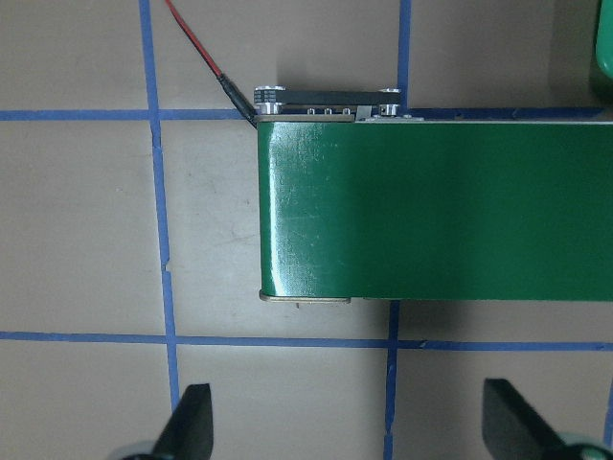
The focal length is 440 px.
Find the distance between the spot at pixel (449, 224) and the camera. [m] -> ~0.369 m
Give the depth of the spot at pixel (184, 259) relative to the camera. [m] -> ~0.463 m
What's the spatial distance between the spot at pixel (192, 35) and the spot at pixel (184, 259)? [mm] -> ~217 mm
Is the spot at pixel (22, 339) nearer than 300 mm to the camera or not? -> nope
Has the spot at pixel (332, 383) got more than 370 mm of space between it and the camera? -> yep
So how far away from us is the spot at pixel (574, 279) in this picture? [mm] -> ~373 mm
